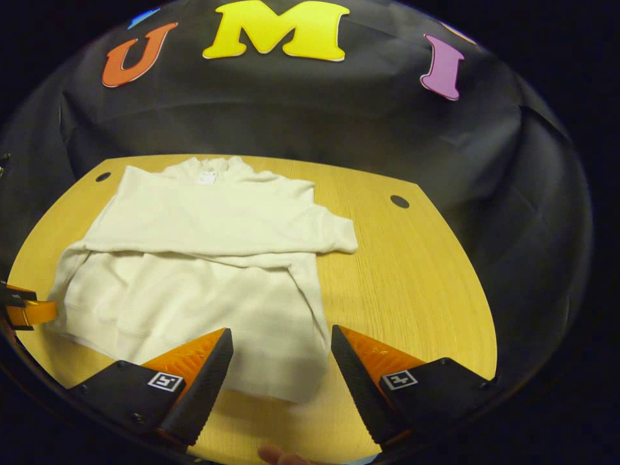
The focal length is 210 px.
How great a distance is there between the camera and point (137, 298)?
0.577 feet

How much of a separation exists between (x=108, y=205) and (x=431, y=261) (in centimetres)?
66.6

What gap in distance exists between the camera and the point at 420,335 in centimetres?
23.6

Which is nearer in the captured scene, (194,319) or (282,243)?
(194,319)

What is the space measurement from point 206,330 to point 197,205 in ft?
0.85

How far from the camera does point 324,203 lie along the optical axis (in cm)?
42.8

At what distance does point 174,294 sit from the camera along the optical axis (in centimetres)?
19.9

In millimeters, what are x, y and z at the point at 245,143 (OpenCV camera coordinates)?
(-177, -296, 528)

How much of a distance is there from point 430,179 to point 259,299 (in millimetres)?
720

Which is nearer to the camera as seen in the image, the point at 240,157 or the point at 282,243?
the point at 282,243

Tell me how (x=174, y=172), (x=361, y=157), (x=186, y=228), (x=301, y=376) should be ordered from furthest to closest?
(x=361, y=157), (x=174, y=172), (x=186, y=228), (x=301, y=376)

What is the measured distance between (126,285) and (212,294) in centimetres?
12.8

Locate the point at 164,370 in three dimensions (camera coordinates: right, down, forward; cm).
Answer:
(-7.1, 8.1, 6.2)

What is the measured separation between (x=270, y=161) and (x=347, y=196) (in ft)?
0.82

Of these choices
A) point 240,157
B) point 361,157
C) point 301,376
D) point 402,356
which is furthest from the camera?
point 361,157

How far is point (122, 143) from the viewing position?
16.54 inches

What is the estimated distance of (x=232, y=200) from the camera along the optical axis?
1.204 feet

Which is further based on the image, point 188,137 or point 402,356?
point 188,137

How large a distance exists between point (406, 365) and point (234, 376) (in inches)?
6.67

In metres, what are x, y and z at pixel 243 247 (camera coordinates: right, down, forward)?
(-0.095, 0.023, 0.283)

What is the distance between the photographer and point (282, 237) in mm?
313

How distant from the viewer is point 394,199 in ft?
1.70

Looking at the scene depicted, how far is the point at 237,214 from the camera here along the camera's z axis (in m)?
0.34
